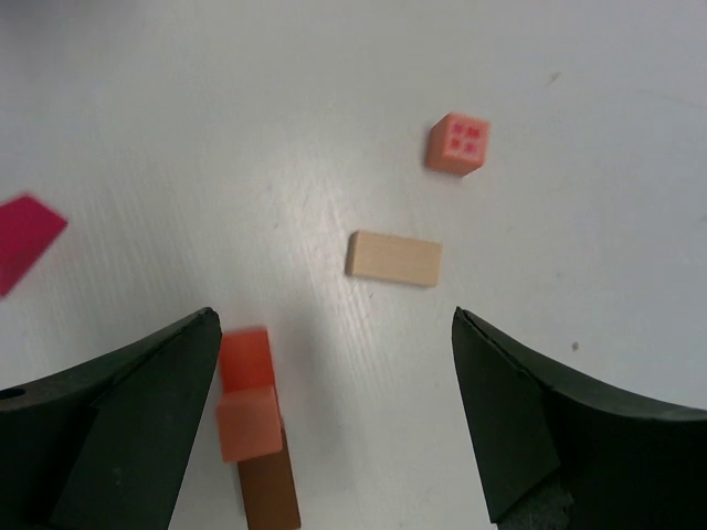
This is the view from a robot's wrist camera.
If the two vertical halves of the frame changed places, would the orange cube at <246, 413> be found to the left of the centre line? -> No.
If the robot finishes with the brown bar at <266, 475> and moves on to the brown-orange cube at <457, 144>, is its sideways motion in the image to the left or right? -> Right.
If this photo were flipped vertically, would the brown bar appear on the right or left side of the gripper? -> Left.
After swapping the positions of the brown-orange cube at <457, 144> and the orange cube at <246, 413> in an editor, which side of the brown-orange cube at <457, 144> is the orange cube at <246, 413> on, left or right? -> Right.
